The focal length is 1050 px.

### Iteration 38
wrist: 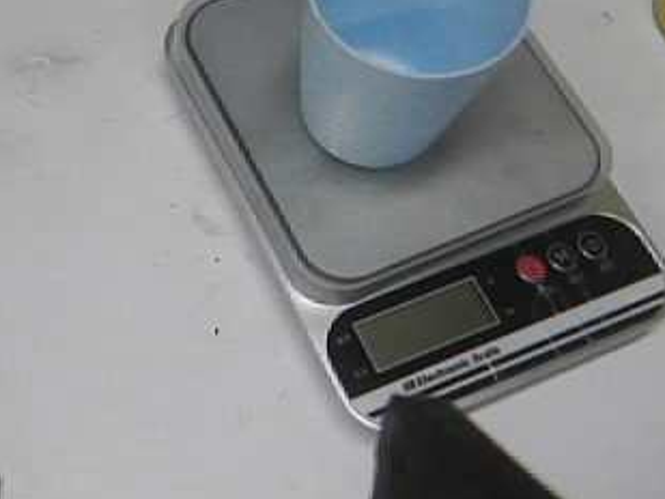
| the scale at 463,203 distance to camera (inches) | 16.5 |
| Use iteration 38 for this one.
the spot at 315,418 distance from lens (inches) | 16.2 |
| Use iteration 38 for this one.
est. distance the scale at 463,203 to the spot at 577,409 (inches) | 3.7 |

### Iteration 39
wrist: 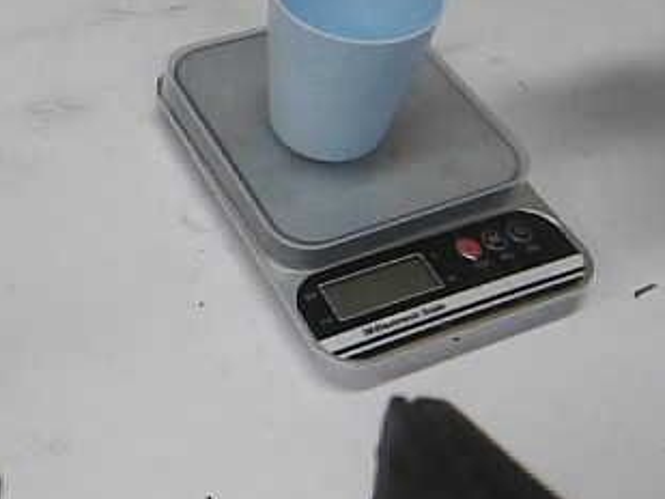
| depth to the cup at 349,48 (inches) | 16.9 |
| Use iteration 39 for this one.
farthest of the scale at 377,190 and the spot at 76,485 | scale at 377,190 |
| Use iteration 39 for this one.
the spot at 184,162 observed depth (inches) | 21.1 |
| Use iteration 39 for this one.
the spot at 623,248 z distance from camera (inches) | 21.5 |
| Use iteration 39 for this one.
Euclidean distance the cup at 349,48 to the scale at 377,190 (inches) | 3.3 |
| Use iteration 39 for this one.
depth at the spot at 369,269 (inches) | 18.9 |
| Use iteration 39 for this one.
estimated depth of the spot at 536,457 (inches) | 18.0 |
